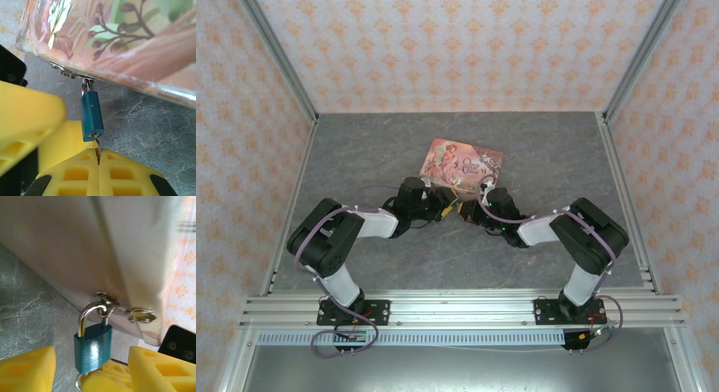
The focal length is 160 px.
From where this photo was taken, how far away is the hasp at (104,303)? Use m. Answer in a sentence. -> It's about 0.087 m away.
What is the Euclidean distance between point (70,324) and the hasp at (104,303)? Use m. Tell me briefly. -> Just about 0.090 m.
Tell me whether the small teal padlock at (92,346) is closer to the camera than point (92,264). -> Nope.
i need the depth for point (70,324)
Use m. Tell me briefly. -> Somewhere near 0.166 m.
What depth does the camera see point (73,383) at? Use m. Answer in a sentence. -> Its depth is about 0.205 m.
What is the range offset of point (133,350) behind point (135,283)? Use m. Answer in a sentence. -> Depth difference is 0.021 m.
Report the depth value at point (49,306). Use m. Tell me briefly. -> Somewhere near 0.131 m.
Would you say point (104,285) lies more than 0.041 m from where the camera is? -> Yep.
